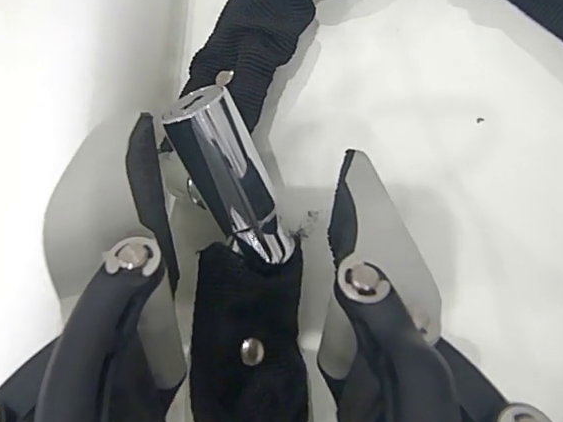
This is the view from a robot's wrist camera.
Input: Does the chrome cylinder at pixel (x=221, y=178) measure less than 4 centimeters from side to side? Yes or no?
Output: yes
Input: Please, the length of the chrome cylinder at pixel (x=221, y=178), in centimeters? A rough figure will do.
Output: 4
